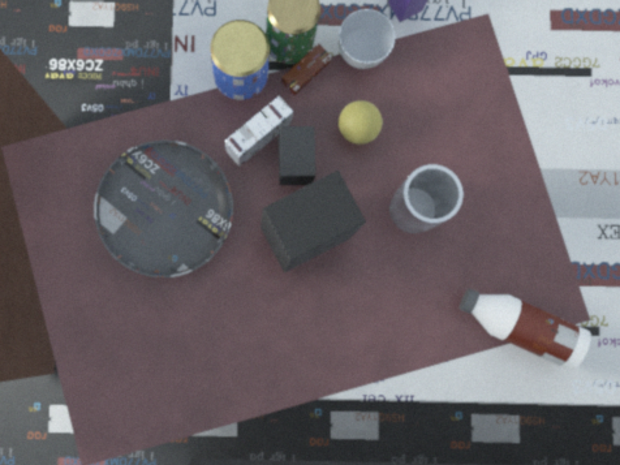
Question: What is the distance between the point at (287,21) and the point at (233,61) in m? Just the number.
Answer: 0.082

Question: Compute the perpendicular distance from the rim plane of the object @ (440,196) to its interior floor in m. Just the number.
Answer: 0.119

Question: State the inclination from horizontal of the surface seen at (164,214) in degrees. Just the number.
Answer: 0

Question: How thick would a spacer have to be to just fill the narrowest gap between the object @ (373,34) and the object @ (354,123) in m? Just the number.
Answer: 0.046

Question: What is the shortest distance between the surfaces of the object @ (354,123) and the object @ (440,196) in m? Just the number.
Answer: 0.072

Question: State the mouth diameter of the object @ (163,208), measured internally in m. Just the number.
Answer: 0.178

